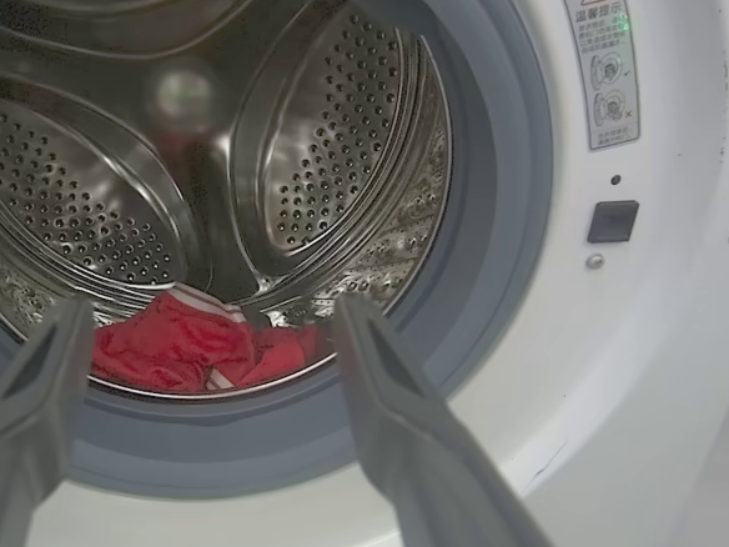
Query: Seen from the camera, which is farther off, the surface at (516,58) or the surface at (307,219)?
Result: The surface at (307,219)
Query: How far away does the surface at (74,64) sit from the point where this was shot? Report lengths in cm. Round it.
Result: 56cm
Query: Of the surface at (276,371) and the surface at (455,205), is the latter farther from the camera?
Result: Nope
